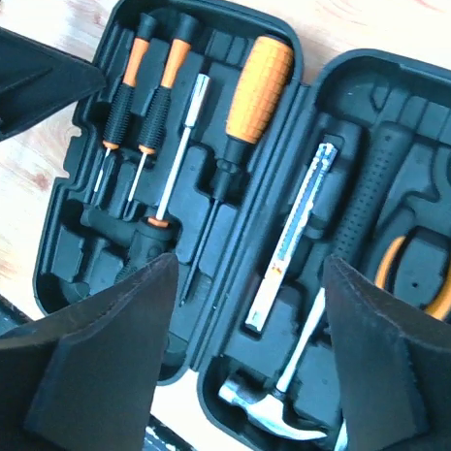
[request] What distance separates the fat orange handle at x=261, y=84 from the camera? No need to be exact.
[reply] roughly 22 centimeters
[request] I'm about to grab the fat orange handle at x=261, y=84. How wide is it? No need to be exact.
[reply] roughly 3 centimeters
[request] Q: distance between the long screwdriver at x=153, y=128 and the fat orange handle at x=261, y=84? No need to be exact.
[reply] roughly 8 centimeters
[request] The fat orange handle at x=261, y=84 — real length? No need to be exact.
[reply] roughly 6 centimeters
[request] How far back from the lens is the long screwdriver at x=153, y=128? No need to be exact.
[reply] roughly 26 centimeters
